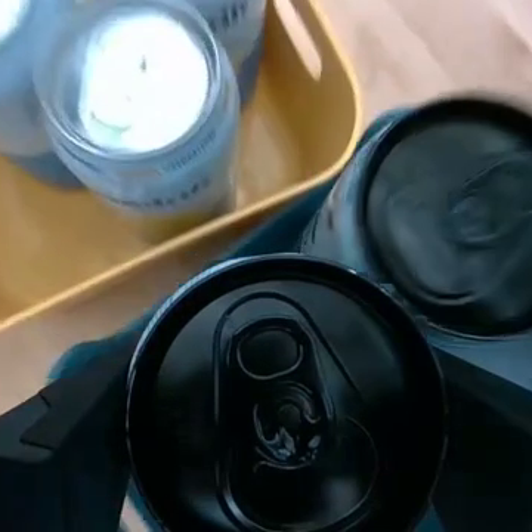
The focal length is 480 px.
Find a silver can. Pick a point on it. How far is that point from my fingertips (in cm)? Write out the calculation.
Where the fingertips would meet: at (274, 351), depth ≈ 10.9 cm
Silver can: at (135, 80), depth ≈ 14.7 cm
Forward = object depth - fingertip depth = 14.7 - 10.9 = 3.8 cm
Right of the fingertips ≈ -3.9 cm
Down from the fingertips ≈ -7.7 cm
Straight-line distance = √(forward² + right² + down²) = √(3.8² + (-3.9)² + (-7.7)²) = 9.4 cm
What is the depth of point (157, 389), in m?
0.084
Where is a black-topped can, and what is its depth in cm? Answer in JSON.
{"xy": [287, 404], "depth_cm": 8.3}
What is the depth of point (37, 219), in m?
0.265
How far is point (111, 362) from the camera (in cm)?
8.8
